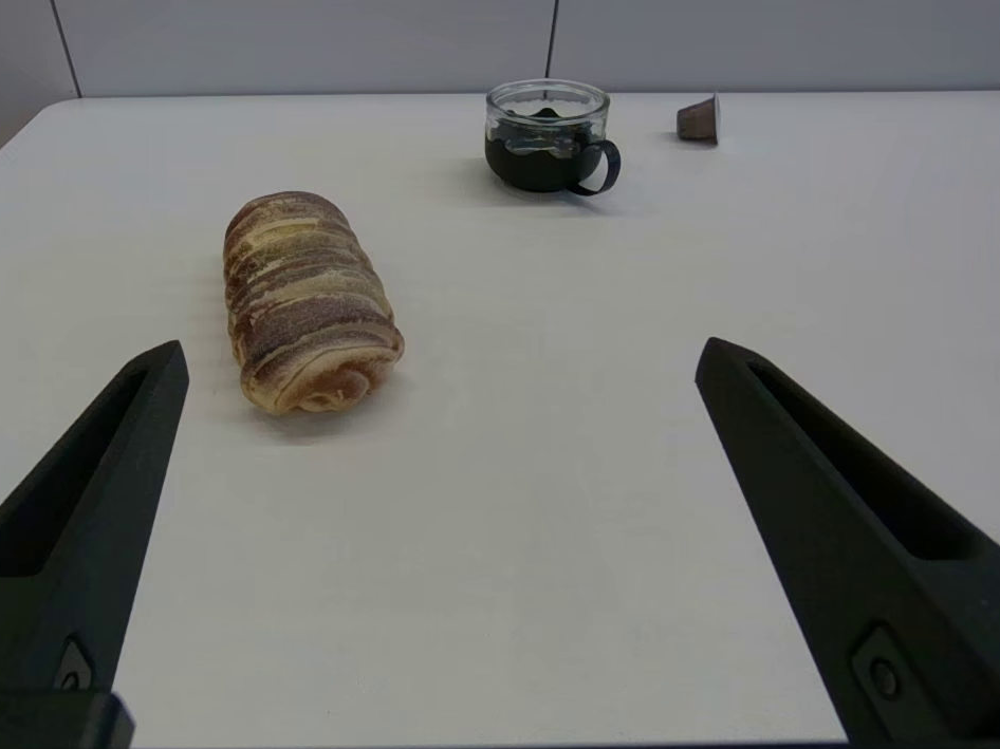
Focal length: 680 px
Scrolling through this picture from its lower end, which of the bread located at [317, 341] or the cup located at [547, 144] do you come across first? the bread
Sorting the bread located at [317, 341] and the cup located at [547, 144] by pixel x in descending order, which comes first, the bread located at [317, 341] or the cup located at [547, 144]? the cup
If the cup located at [547, 144] were picked up and set down right beside the bread located at [317, 341], would it have moved mostly toward the camera or away from the camera? toward the camera
To get the bread located at [317, 341] centred in the shot as soon as possible, should the camera turn left or right? left
For an observer way out past the bread located at [317, 341] and the cup located at [547, 144], facing the camera, which would be the foreground object, the bread located at [317, 341] or the cup located at [547, 144]? the cup
Cropping away the upper part of the picture bit by bit, which of the cup located at [547, 144] or the bread located at [317, 341] is the last to remain? the bread
